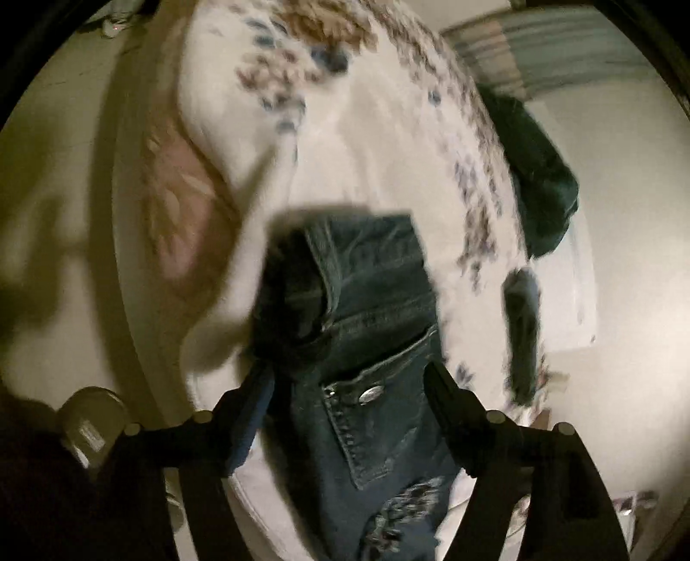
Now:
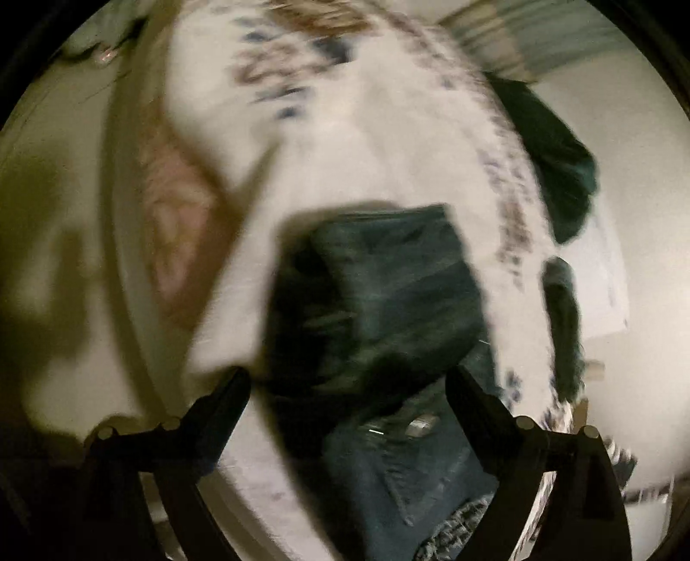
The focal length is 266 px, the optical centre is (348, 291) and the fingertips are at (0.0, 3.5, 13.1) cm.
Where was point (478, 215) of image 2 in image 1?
[444, 223]
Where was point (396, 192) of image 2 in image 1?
[371, 197]
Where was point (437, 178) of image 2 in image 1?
[410, 187]
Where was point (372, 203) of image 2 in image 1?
[349, 205]
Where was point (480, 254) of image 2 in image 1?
[442, 258]
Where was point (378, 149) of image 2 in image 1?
[360, 157]
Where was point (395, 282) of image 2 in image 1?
[358, 273]
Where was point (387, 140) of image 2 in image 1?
[369, 150]
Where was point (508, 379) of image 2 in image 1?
[459, 372]
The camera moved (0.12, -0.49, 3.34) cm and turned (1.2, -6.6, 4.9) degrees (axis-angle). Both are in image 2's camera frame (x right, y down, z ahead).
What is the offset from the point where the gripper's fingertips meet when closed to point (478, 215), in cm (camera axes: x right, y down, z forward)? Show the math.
Same point in image 1: (444, 223)
Lens distortion: too large to triangulate
Depth ~ 28.5 cm
Right of the camera ~ 15.7 cm
Down from the camera ~ -9.2 cm
From the fingertips = (right, down, depth) - fingertips = (15.7, -9.2, 28.5) - (0.0, 3.5, 13.1) = (15.7, -12.7, 15.4) cm
Between the fingers? no
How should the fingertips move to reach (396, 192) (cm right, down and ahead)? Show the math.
Same point in image 1: (371, 197)
Lens distortion: small
Without the rotation = (371, 197) rotated by (-1.2, 6.6, -4.9) degrees = (394, 199)
Parallax in y = 199 - 192 = 7 px, too small to triangulate
Depth ~ 21.0 cm
Right of the camera ~ 4.0 cm
Down from the camera ~ -8.3 cm
From the fingertips = (right, down, depth) - fingertips = (4.0, -8.3, 21.0) - (0.0, 3.5, 13.1) = (4.0, -11.8, 7.9) cm
Between the fingers? no
